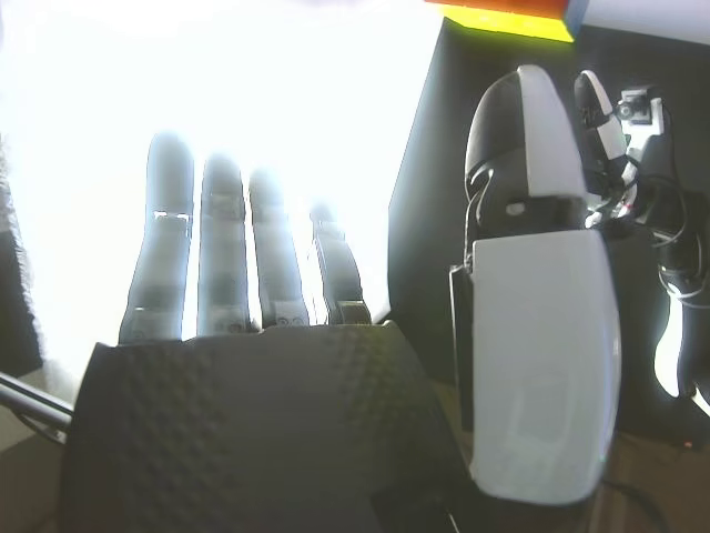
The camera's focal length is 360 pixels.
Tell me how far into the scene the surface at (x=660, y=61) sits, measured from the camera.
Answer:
The surface at (x=660, y=61) sits about 62.1 cm away.
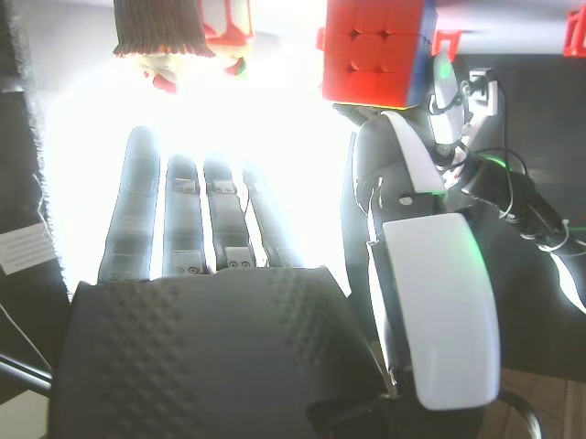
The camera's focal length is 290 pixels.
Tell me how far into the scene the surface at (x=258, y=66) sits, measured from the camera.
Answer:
The surface at (x=258, y=66) sits about 48.9 cm away.
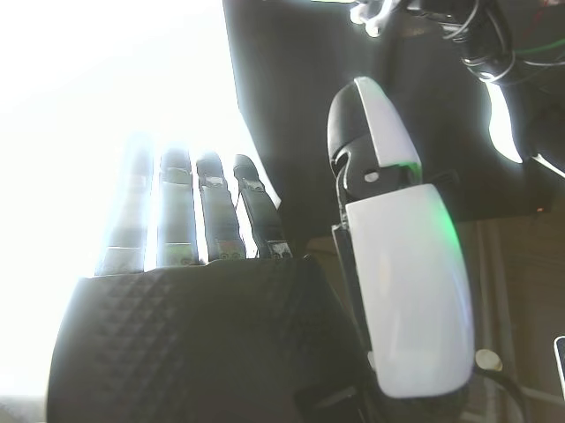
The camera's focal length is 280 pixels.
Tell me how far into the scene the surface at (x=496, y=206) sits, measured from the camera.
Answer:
The surface at (x=496, y=206) sits about 99.8 cm away.
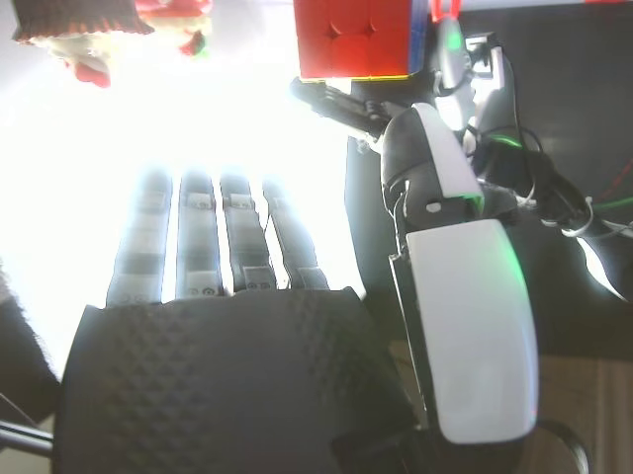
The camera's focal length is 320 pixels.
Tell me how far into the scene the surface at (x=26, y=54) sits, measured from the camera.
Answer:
The surface at (x=26, y=54) sits about 26.6 cm away.
